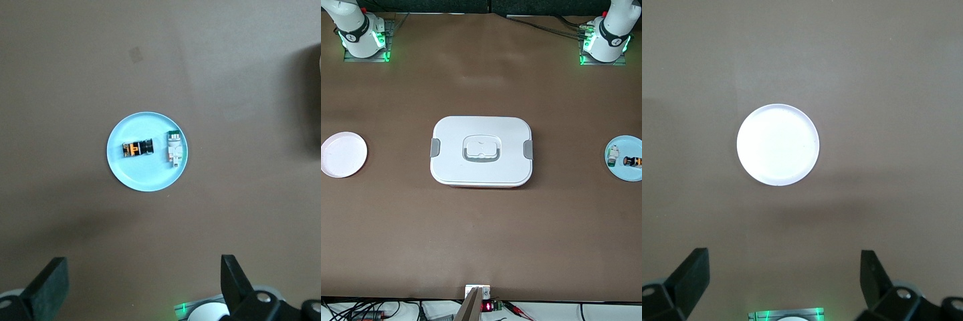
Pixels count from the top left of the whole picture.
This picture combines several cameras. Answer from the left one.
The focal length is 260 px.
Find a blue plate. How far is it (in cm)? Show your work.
Pixel: (140, 174)
Opposite edges: (106, 151), (188, 151)
Apparent span = 188 − 106 = 82 px
Actual span ≈ 18.7 cm
Depth = focal length × actual span / apparent span = 260 × 18.7 / 82 = 59.3 cm
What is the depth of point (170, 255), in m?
0.660
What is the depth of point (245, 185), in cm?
62.0
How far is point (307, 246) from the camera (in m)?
0.654
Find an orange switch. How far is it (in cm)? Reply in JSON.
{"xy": [138, 148], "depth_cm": 57.5}
